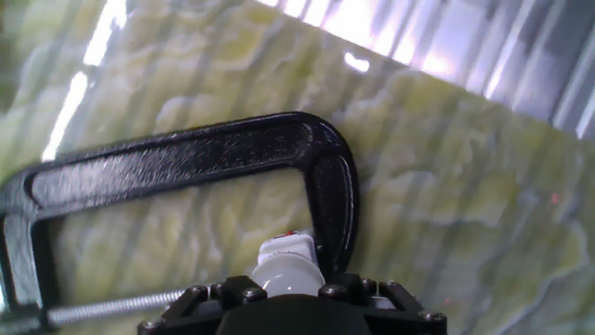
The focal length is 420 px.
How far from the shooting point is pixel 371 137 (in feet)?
1.110

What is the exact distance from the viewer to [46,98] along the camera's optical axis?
348 mm

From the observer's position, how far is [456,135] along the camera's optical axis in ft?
1.102

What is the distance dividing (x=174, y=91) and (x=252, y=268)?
158 mm

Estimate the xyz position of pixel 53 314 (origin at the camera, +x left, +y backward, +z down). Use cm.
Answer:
(19.2, -32.8, 11.8)

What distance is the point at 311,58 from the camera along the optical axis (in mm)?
340

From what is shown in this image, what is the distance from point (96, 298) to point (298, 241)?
0.578 feet

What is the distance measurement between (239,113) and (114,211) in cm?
13.0

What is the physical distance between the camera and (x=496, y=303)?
334 millimetres

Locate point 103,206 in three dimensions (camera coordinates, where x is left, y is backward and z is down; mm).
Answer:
(160, -343, 34)

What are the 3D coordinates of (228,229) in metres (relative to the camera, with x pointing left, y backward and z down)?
(0.059, -0.344, 0.054)

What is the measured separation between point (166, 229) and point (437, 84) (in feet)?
0.816

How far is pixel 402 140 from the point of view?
1.107 feet

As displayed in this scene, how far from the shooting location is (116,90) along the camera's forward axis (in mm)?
346

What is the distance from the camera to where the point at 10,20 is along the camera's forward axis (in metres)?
0.348

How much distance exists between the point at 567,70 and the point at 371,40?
6.20 inches

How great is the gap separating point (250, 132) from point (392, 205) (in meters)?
0.128

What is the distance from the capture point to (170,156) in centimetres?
33.2
